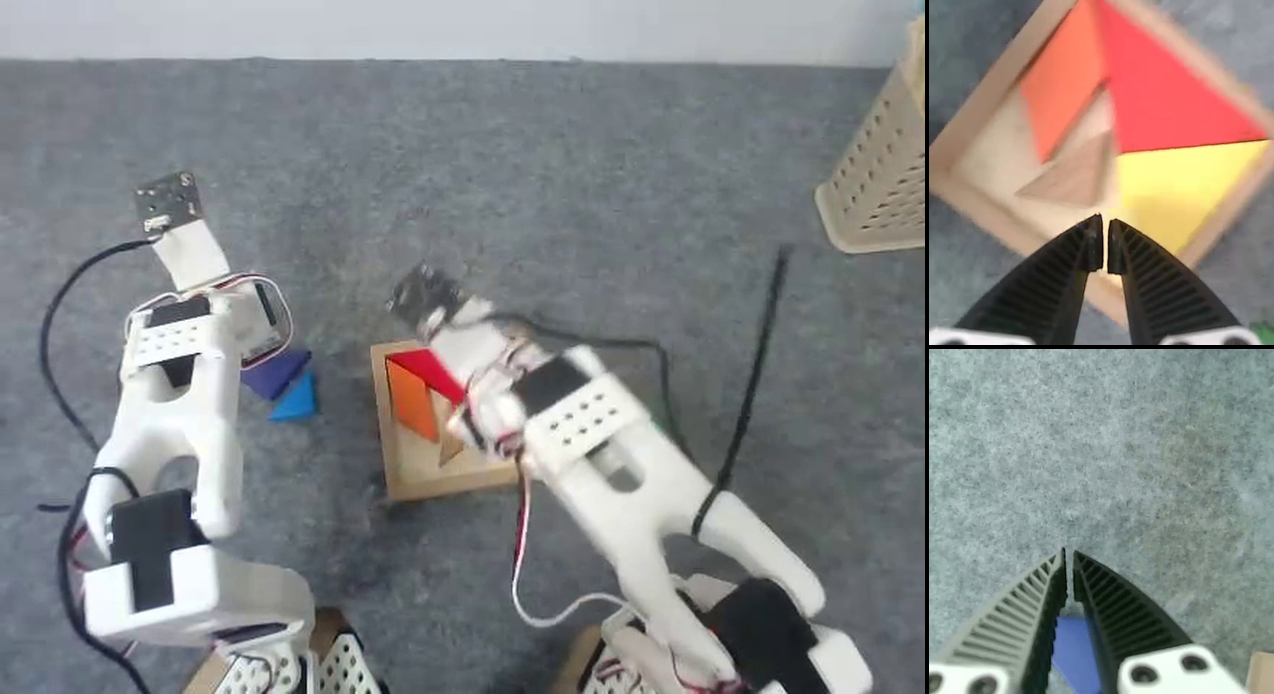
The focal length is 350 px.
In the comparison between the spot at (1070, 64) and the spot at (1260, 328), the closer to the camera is the spot at (1070, 64).
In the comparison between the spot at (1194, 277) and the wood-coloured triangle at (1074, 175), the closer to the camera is the spot at (1194, 277).
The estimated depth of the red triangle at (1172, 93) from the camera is 14.9 cm.
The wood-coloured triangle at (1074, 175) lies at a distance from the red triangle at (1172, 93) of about 5.6 cm.
